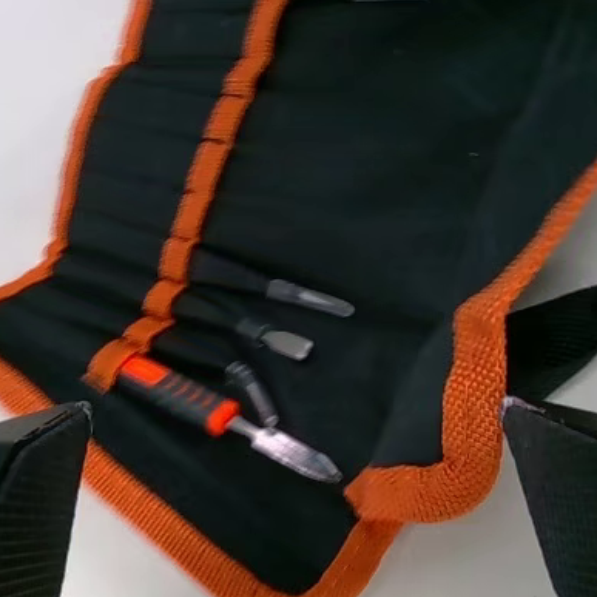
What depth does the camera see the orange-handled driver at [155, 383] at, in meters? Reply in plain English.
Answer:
Measured from the camera, the orange-handled driver at [155, 383] is 0.19 m away.
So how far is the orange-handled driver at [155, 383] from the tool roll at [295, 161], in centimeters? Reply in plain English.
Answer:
The distance of the orange-handled driver at [155, 383] from the tool roll at [295, 161] is about 8 cm.
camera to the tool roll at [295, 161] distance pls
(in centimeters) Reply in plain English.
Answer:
The tool roll at [295, 161] sits 19 cm from the camera.
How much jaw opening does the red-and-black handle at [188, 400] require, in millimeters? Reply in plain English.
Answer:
The red-and-black handle at [188, 400] is roughly 11 mm across.
